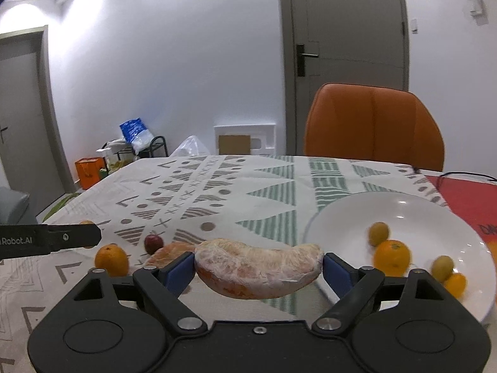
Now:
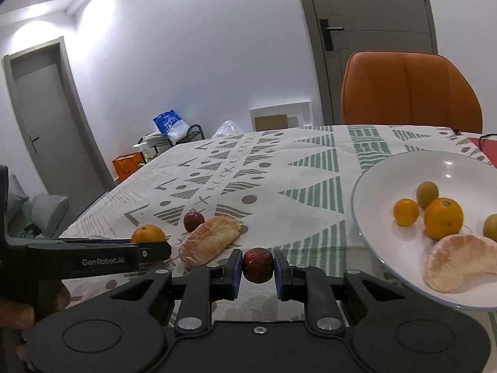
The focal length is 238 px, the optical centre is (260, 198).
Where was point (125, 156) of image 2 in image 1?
[87, 160]
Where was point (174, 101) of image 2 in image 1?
[142, 110]
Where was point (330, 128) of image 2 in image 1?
[291, 158]
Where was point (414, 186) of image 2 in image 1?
[367, 226]
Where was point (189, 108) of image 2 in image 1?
[156, 119]
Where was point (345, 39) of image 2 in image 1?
[318, 66]
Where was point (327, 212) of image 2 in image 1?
[280, 246]
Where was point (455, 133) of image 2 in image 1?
[414, 172]
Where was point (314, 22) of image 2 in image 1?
[290, 47]
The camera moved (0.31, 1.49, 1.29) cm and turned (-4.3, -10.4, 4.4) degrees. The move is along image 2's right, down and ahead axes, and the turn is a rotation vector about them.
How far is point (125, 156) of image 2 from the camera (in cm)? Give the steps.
Same point in image 1: (87, 160)
Lens distortion: too large to triangulate
Depth by eye: about 224.8 cm
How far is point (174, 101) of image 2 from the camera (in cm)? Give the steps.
Same point in image 1: (142, 110)
Lens distortion: too large to triangulate
Depth by eye: about 185.4 cm
